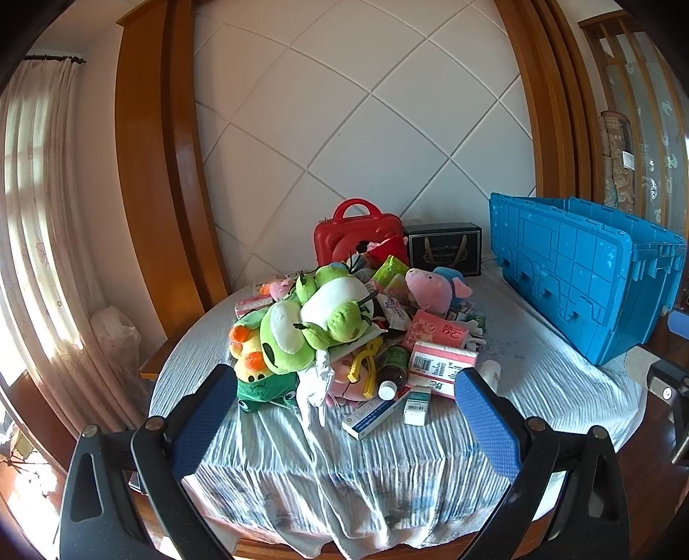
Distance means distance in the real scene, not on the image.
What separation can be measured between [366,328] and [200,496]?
0.481 metres

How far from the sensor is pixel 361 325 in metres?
0.380

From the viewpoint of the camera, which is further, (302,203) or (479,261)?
(302,203)

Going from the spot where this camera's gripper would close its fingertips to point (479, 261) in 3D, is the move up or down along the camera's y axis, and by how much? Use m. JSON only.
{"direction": "up", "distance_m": 0.142}

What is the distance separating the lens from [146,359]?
125.3cm

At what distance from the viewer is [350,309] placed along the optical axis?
377mm

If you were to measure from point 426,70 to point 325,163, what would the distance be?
2.014 feet

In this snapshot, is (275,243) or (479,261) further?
(275,243)

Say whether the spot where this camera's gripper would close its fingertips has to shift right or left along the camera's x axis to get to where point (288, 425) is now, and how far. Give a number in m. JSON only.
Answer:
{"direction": "left", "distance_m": 0.096}

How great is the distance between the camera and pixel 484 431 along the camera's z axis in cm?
7.9

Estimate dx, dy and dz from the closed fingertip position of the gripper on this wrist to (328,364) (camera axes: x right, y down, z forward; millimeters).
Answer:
(-22, 76, 262)

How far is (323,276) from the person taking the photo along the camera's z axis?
441 millimetres

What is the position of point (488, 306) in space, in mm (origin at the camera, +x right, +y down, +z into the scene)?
(418, 42, 675)

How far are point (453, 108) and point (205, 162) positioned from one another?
1077mm

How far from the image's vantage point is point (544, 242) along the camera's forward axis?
1.554 feet

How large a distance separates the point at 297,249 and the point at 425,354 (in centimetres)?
79.4

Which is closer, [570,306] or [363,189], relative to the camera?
[570,306]

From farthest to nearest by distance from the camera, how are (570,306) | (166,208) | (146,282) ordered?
(146,282)
(166,208)
(570,306)

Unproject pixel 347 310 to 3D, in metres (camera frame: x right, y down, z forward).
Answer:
(0.007, 0.027, 0.375)

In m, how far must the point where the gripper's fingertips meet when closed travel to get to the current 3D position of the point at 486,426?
0.076

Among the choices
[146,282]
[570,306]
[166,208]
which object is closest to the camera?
[570,306]

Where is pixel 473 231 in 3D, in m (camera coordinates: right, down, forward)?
(0.444, -0.203, 0.807)

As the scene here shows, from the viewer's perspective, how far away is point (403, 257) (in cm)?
67.7

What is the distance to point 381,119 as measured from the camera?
2.876ft

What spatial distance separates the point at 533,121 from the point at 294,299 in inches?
48.39

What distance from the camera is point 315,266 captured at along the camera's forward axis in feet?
3.693

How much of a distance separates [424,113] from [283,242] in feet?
2.639
